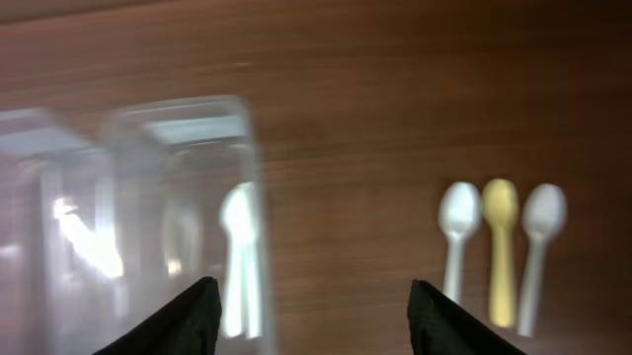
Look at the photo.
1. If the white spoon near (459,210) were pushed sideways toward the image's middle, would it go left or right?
left
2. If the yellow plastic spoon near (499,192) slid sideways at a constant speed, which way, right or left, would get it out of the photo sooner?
right
